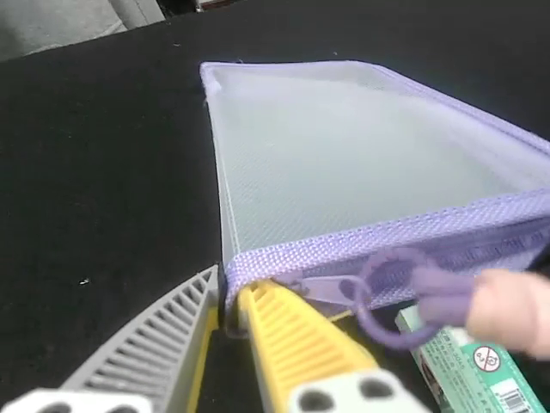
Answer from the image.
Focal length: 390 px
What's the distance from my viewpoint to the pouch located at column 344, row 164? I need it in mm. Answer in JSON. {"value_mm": 214}
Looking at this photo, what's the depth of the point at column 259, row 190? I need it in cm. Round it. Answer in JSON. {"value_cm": 20}
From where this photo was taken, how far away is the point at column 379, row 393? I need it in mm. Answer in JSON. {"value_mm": 73}
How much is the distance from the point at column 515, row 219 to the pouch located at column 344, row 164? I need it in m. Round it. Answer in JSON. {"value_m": 0.10}
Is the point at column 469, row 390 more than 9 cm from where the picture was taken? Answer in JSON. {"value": true}
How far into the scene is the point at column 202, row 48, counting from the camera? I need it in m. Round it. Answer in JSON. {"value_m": 0.32}
